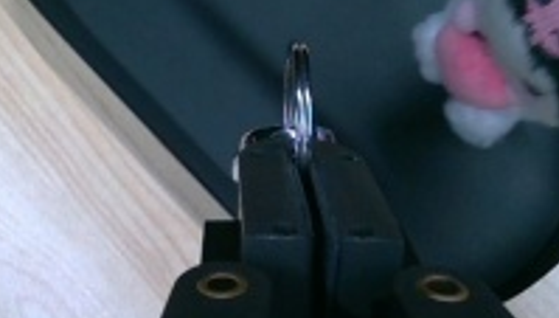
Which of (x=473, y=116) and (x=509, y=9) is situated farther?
(x=473, y=116)

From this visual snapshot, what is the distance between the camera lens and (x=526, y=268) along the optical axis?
9.98 inches

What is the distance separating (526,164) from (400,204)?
2.18 inches

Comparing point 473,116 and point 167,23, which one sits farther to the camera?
point 167,23

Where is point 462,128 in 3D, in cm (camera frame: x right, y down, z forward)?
(6.2, -1.0, 21.2)

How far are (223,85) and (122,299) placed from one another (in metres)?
0.102

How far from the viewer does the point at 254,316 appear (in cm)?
6.8

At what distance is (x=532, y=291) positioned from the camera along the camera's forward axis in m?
0.254

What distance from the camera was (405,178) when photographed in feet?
0.855

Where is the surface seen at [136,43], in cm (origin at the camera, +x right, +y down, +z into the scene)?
(-6.5, -5.2, 27.3)

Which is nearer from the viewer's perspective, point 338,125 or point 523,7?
point 523,7

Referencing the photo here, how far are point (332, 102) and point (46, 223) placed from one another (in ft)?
0.443

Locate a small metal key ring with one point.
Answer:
(299, 97)

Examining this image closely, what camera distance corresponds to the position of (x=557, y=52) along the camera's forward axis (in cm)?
15.3

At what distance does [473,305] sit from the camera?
0.233 ft

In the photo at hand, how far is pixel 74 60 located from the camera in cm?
27.4

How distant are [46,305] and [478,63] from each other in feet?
0.642

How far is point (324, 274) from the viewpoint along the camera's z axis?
0.082 metres
